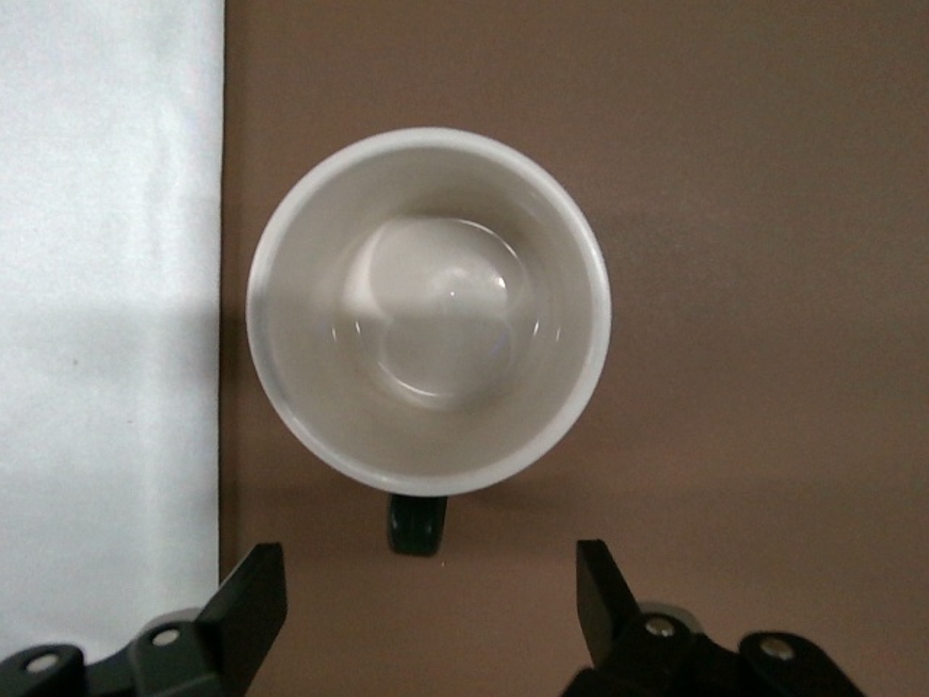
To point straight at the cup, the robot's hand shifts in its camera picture up.
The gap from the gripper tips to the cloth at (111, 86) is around 21.9 cm.
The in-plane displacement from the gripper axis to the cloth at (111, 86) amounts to 13.1 cm to the left and 15.8 cm up.
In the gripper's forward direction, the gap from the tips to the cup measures 7.2 cm.
